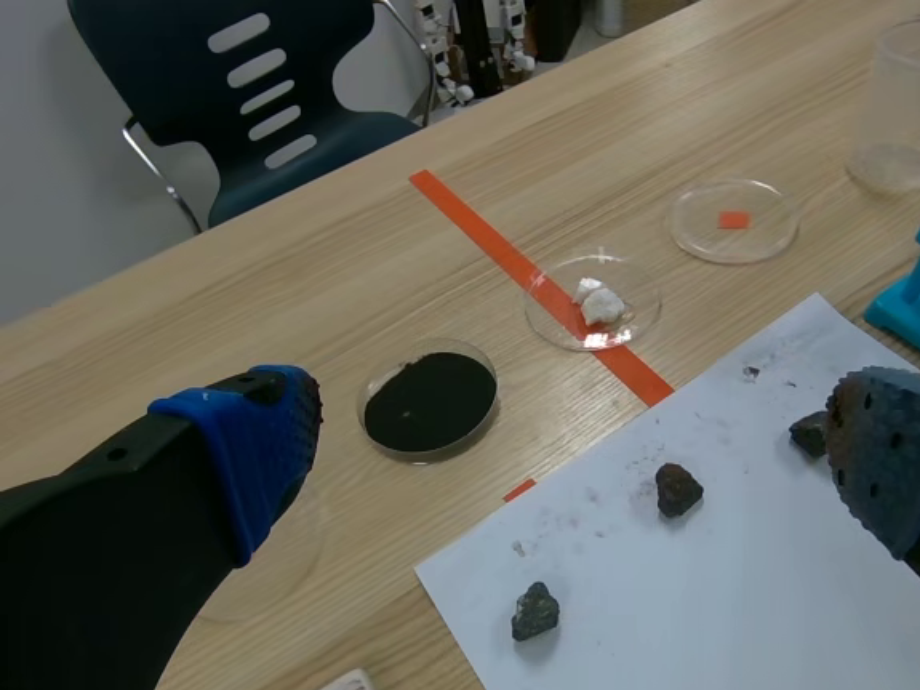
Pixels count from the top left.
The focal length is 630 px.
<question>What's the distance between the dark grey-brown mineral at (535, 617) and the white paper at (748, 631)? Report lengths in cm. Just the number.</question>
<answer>9.8</answer>
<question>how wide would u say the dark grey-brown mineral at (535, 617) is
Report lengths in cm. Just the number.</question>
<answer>2.2</answer>
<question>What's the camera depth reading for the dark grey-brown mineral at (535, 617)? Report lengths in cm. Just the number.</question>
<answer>29.0</answer>
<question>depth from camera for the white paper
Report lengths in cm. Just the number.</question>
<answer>28.9</answer>
